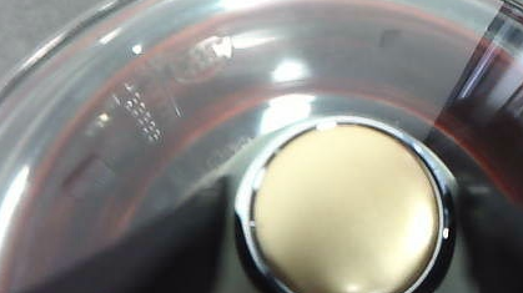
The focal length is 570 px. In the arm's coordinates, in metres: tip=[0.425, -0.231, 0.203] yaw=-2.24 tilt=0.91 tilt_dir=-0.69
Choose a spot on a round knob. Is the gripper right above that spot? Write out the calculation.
Round knob: pixel (347, 201)
Spot straight below the gripper: (343, 192)
Offset right in the picture ≈ 0.001 m
Offset up in the picture ≈ -0.004 m
Picture right, in the arm's axes = (cos(yaw), sin(yaw)) = (cos(-2.24), sin(-2.24)) = (-0.620, -0.784)
Picture up, in the arm's axes = (-sin(yaw), cos(yaw)) = (0.784, -0.620)
Move = offset right * picture right + offset up * picture up = 0.001 * (-0.620, -0.784) + (-0.004) * (0.784, -0.620) = (-0.004, 0.002) m
Goal = tip + move = (0.425, -0.231) + (-0.004, 0.002) = (0.421, -0.229) m
Length of the move = sqrt((-0.004)^2 + 0.002^2) = 0.004 m
Lined up (within 0.02 m)? 0.004 < 0.02, so yes
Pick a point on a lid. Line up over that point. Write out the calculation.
Lid: pixel (347, 82)
Spot straight below the gripper: (343, 192)
Offset right in the picture ≈ 0.003 m
Offset up in the picture ≈ 0.070 m
Picture right, in the arm's axes = (cos(yaw), sin(yaw)) = (cos(-2.24), sin(-2.24)) = (-0.620, -0.784)
Picture up, in the arm's axes = (-sin(yaw), cos(yaw)) = (0.784, -0.620)
Move = offset right * picture right + offset up * picture up = 0.003 * (-0.620, -0.784) + 0.070 * (0.784, -0.620) = (0.053, -0.046) m
Goal = tip + move = (0.425, -0.231) + (0.053, -0.046) = (0.478, -0.277) m
Length of the move = sqrt(0.053^2 + (-0.046)^2) = 0.070 m
Already lined up (within 0.02 m)? 0.070 >= 0.02, so no
